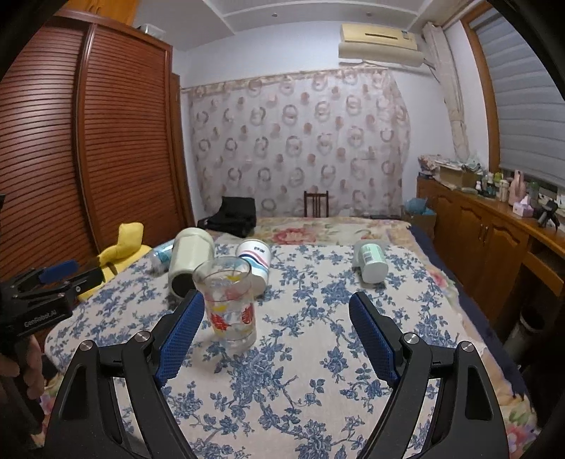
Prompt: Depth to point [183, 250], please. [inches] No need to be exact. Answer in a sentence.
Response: In camera coordinates, point [183, 250] has a depth of 14 in.

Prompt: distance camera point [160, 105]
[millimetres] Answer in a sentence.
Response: The distance between the lens and point [160, 105] is 1047 mm.

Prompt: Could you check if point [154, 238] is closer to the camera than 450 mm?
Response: no

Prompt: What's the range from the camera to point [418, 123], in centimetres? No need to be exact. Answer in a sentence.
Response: Seen from the camera, point [418, 123] lies at a depth of 161 cm.

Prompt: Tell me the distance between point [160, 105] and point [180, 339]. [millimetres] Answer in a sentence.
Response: Going straight from point [160, 105] to point [180, 339] covers 1459 mm.

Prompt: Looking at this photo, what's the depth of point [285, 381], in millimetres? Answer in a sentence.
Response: In camera coordinates, point [285, 381] has a depth of 192 mm.

